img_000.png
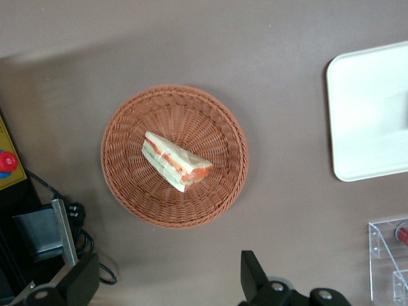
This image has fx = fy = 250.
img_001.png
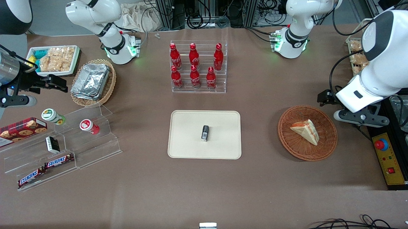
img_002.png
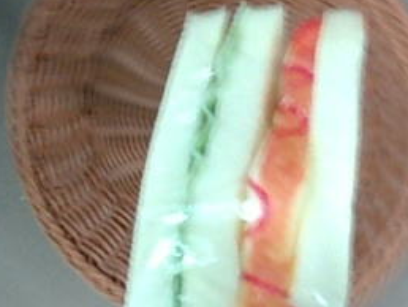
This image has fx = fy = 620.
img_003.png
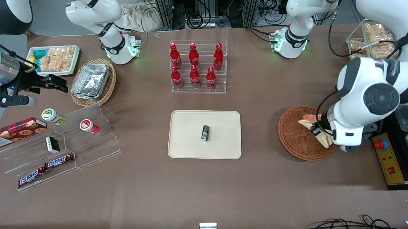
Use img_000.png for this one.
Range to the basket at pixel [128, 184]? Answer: Roughly 53.4 centimeters.
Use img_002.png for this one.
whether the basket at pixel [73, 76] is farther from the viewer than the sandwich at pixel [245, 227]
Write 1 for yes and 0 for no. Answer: 1
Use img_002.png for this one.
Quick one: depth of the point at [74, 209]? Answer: 47.3 centimeters.
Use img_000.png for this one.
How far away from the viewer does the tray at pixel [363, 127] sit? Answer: Somewhere near 51.6 centimeters.
